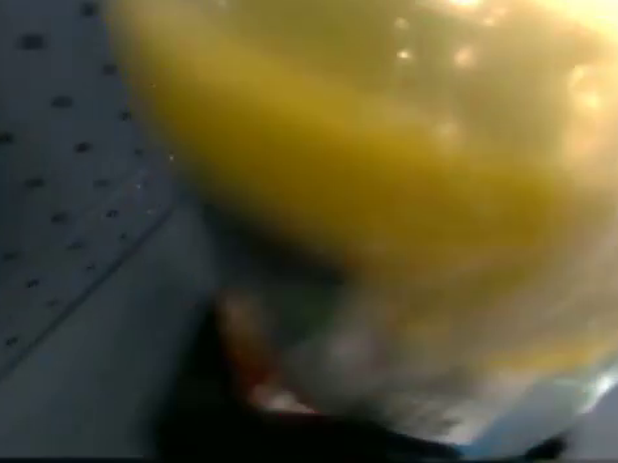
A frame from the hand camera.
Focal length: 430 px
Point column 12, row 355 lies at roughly 0.202 m from the camera.
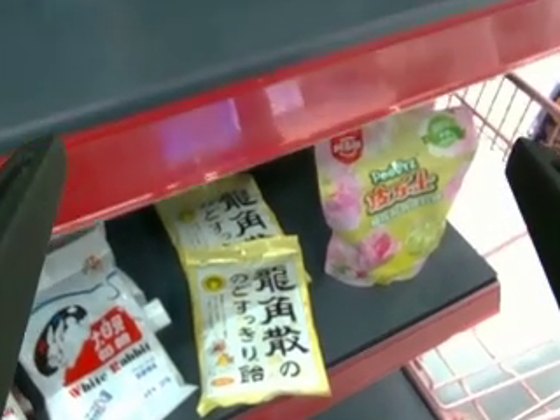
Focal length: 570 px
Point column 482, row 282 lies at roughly 0.687 m from the camera.
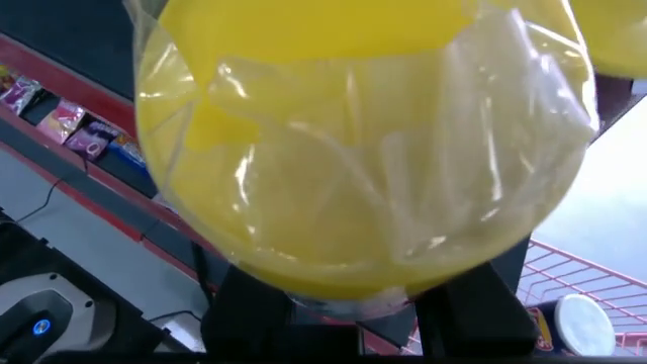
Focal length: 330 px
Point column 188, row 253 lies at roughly 1.132 m from the camera.
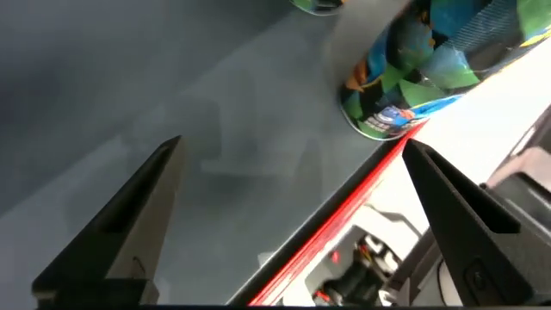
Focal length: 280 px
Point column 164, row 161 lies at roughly 0.104 m from the camera.
